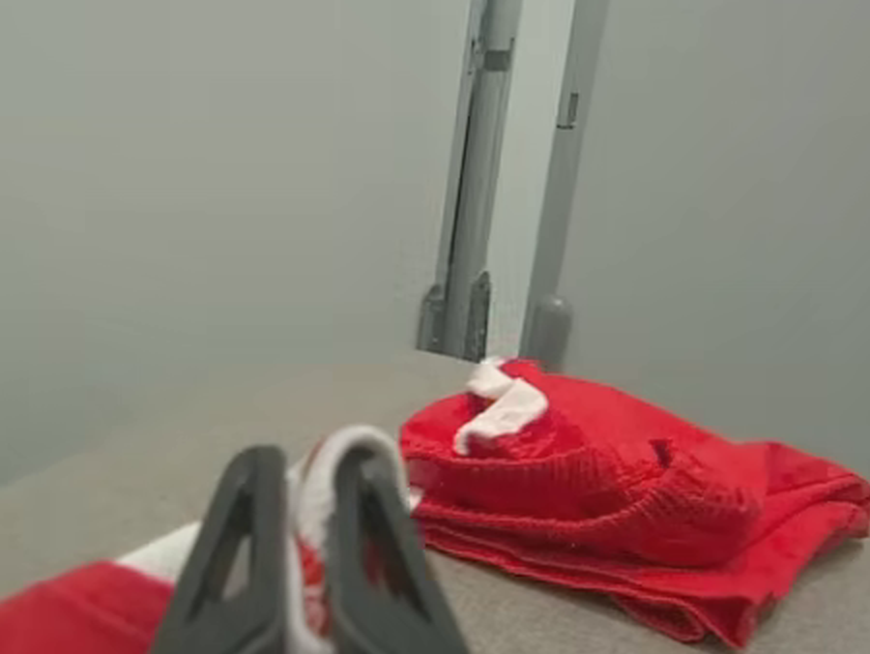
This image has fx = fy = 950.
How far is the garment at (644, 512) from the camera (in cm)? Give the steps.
Physical size ≈ 15.6 cm
Edge pixels: (402, 431), (803, 566)
Size in the image = √((803 - 402)² + (566 - 431)²) = 423 px
Distance = focal length × physical size / size in the image = 950 × 15.6 / 423 = 35.0 cm
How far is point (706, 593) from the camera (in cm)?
31.5
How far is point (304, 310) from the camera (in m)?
0.94
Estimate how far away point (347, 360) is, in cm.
58.2
